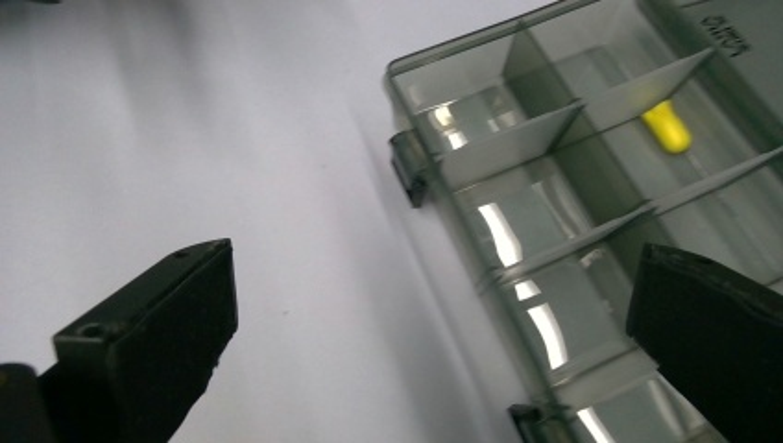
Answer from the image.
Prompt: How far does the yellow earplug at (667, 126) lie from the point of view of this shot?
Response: About 18.9cm.

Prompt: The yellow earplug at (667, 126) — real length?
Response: About 2.4cm.

